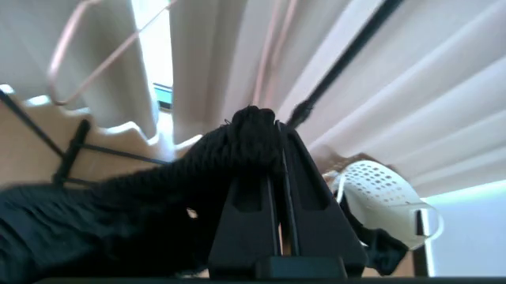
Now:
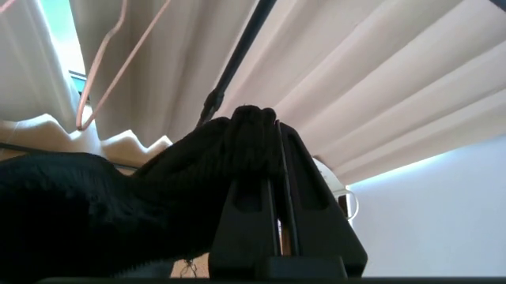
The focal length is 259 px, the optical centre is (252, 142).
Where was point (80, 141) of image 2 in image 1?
[157, 146]
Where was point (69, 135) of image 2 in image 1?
[148, 140]
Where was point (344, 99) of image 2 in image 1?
[432, 105]
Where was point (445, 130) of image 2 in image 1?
out of view
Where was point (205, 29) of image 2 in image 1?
[285, 39]
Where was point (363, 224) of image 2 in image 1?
[444, 243]
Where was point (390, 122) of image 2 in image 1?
[488, 131]
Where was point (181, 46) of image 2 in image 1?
[259, 56]
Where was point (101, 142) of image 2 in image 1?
[175, 146]
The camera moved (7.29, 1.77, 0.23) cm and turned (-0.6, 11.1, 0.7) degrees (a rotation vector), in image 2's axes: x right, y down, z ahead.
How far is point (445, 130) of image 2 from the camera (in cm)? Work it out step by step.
In image 1: out of view, so can't triangulate
Estimated depth ≈ 95.9 cm
